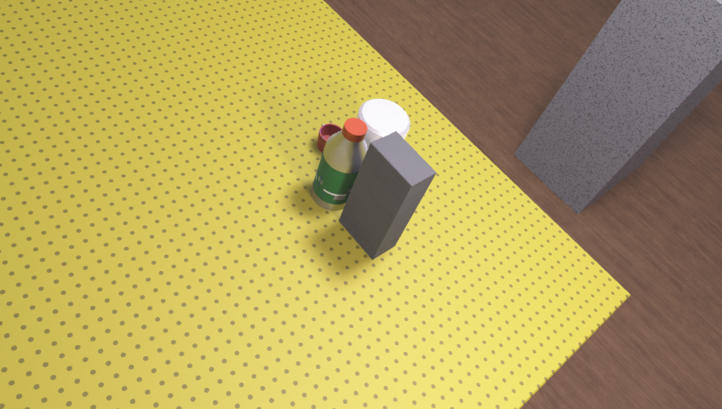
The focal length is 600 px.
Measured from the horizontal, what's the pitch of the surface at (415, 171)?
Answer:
roughly 0 deg
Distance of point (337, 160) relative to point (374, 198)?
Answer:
roughly 6.8 cm
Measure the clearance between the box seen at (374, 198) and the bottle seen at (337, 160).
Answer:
roughly 1.3 cm
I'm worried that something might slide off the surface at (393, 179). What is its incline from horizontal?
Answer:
roughly 90 deg
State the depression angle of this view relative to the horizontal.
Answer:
roughly 50 deg
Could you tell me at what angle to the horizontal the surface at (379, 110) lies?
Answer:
roughly 0 deg
